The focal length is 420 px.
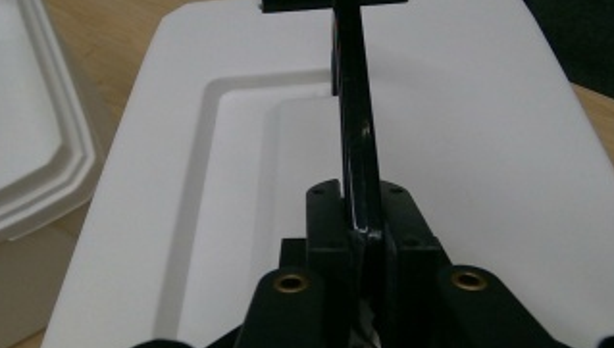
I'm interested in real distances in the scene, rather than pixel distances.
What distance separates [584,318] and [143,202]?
148 millimetres

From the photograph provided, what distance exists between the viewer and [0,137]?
24.2 centimetres

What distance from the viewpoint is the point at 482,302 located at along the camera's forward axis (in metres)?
0.063

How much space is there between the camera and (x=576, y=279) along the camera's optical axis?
0.108 metres

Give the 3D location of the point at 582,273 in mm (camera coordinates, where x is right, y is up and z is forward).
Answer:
(74, -27, 109)

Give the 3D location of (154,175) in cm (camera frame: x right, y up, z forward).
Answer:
(-6.1, -0.1, 17.0)

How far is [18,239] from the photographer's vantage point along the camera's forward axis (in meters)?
0.213

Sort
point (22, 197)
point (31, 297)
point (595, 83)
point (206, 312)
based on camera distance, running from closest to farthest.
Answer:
point (206, 312)
point (22, 197)
point (31, 297)
point (595, 83)

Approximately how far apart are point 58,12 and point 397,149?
489mm

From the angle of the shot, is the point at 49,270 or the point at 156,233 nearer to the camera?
the point at 156,233

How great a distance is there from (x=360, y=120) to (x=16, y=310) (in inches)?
10.66

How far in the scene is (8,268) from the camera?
22.5cm

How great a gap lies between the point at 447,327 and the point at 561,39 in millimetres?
1438

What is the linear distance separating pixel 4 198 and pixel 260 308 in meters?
0.184

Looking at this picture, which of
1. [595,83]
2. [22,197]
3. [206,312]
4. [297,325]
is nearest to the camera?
[297,325]

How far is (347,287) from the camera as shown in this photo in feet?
0.244

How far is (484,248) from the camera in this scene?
12.2 centimetres

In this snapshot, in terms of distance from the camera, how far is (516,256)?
0.386ft

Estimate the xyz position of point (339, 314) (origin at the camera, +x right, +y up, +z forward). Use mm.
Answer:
(6, -25, 75)

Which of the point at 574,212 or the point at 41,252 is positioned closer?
the point at 574,212

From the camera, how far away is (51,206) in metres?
0.200

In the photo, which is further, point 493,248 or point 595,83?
point 595,83
